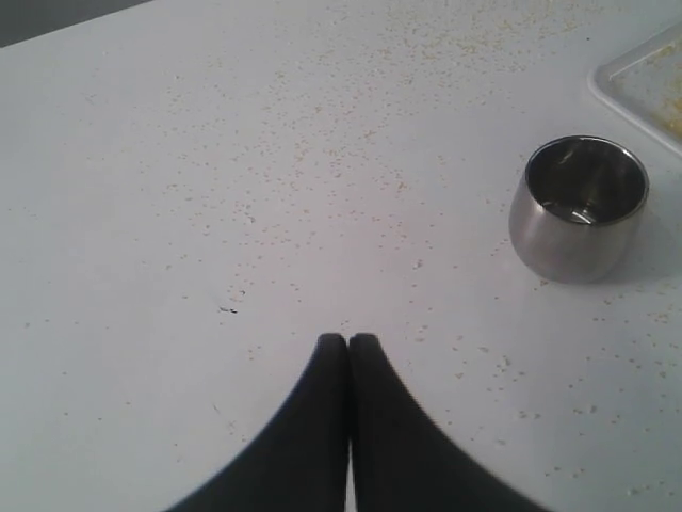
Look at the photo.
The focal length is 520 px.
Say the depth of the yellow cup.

Not in frame.

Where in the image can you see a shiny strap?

Not in view.

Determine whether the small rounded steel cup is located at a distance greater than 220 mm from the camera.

Yes.

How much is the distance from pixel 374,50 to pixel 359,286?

Approx. 259 mm.

